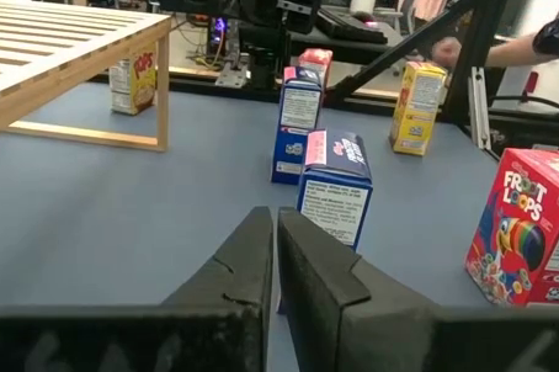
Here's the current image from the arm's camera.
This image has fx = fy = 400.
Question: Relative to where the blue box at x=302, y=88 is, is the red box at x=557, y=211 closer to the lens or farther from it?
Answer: closer

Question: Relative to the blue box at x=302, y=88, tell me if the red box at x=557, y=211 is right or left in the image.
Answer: right

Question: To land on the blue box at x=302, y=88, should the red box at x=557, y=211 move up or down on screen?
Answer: up

